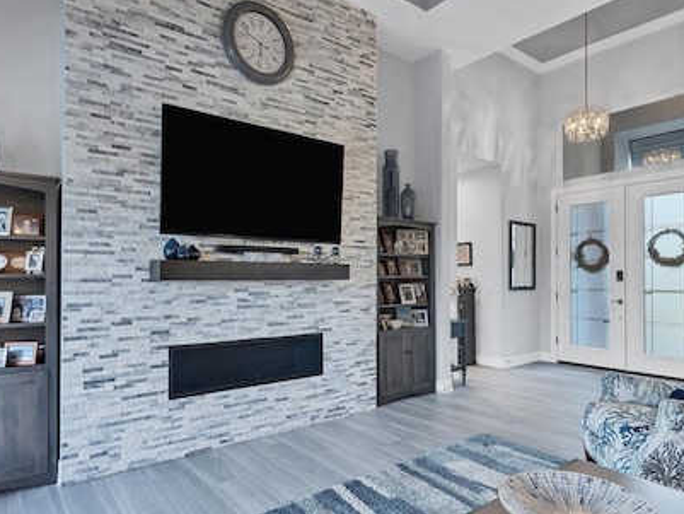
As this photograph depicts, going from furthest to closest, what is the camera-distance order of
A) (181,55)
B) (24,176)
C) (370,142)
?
1. (370,142)
2. (181,55)
3. (24,176)

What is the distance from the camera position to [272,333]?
3.83 metres

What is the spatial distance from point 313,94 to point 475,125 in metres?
2.66

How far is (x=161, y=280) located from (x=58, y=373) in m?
0.81

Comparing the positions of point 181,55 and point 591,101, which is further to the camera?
point 591,101

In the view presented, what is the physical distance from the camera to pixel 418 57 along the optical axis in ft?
17.7

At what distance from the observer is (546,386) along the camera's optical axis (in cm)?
507

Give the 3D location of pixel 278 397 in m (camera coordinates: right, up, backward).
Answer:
(-0.51, -1.16, -3.83)

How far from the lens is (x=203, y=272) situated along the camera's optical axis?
332cm

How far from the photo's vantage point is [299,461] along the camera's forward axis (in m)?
3.17

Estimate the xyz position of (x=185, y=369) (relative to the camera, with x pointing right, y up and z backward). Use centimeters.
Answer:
(-112, -82, -339)

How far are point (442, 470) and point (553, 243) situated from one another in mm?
4618

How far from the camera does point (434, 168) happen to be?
5.13 metres

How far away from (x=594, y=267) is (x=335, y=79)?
423 centimetres

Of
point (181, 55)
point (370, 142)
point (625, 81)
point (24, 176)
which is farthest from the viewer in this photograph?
point (625, 81)

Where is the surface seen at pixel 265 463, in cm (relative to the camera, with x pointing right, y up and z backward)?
(-52, -141, -315)

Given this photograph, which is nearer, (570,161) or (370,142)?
(370,142)

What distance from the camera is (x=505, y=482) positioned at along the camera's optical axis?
157cm

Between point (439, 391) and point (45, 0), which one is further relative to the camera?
point (439, 391)

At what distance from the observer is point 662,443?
2274 millimetres

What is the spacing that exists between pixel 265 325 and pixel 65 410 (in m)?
1.45

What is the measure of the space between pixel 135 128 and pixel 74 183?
55 cm

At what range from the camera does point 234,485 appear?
2810 millimetres
